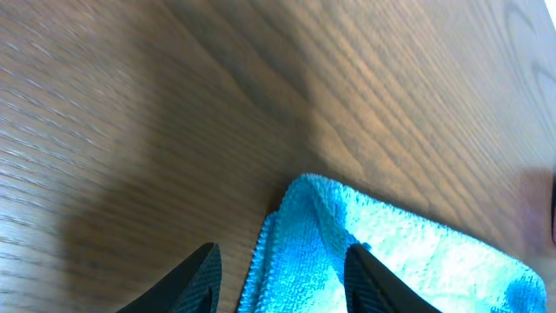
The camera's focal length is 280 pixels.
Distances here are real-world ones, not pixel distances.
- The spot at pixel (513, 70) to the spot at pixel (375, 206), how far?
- 282 millimetres
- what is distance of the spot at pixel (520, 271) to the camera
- 252 millimetres
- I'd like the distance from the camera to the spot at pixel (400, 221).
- 167 millimetres
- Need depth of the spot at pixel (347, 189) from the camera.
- 146 millimetres
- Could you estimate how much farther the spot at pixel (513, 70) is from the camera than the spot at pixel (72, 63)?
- 214 millimetres
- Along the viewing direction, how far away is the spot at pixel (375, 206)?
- 156 millimetres
